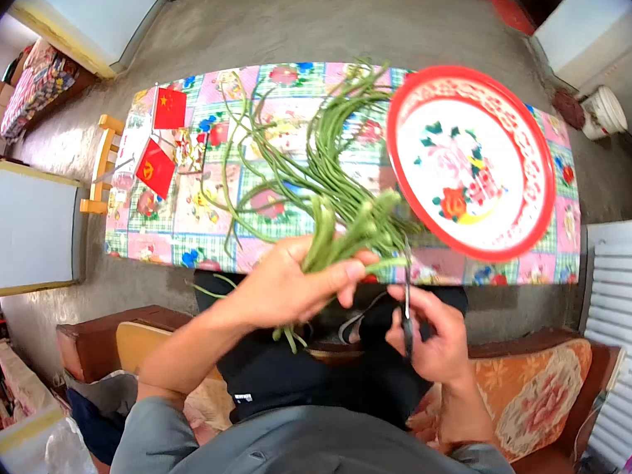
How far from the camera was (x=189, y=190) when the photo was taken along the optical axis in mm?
479

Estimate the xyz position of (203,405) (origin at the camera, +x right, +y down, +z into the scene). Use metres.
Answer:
(-0.331, 0.486, 0.571)

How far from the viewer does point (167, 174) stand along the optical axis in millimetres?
418

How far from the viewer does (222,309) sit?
9.41 inches

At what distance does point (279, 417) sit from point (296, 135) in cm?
49.3

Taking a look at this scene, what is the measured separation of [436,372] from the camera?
234mm

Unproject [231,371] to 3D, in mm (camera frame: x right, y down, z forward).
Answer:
(-192, 299, 492)

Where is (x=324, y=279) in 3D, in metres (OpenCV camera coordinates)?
(0.008, 0.038, 0.223)

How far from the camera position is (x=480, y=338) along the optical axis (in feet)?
2.941

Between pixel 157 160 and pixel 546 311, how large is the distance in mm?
1608

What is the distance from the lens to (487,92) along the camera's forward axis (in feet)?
1.189

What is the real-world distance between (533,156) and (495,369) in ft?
1.905

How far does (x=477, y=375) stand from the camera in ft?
1.739

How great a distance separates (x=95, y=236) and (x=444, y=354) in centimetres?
157.7

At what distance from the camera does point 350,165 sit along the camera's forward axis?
45.9cm

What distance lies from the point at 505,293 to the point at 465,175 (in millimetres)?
783

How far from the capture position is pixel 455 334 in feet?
0.762

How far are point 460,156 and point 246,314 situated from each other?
478mm
